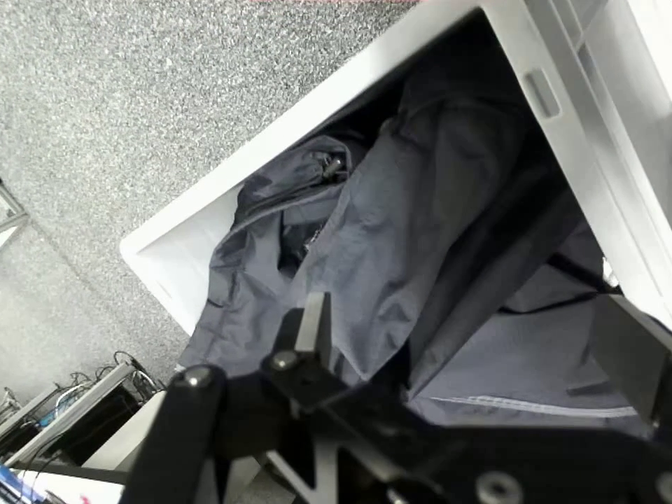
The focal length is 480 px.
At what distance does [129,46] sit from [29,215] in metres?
1.36

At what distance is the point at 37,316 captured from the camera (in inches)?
122.80

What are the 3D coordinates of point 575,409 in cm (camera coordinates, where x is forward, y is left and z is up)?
(36.6, -18.9, -12.4)

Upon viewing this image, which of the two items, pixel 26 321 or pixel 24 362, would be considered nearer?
pixel 26 321

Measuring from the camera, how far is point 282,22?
3.529 feet

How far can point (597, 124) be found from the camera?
0.18 m

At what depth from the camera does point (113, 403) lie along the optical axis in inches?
109.92

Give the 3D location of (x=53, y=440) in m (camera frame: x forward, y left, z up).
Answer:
(2.441, 1.378, -0.925)

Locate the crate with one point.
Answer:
(576, 148)

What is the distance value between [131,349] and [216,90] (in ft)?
5.95

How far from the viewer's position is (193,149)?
57.91 inches

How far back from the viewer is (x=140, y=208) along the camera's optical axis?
180.7 centimetres

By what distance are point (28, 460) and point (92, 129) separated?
1.59m

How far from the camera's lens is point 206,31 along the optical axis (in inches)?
47.26

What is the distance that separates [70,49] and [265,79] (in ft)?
2.43

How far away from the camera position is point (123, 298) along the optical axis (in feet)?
7.61

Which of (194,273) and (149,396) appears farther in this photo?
(149,396)

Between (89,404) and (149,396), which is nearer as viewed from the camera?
(89,404)
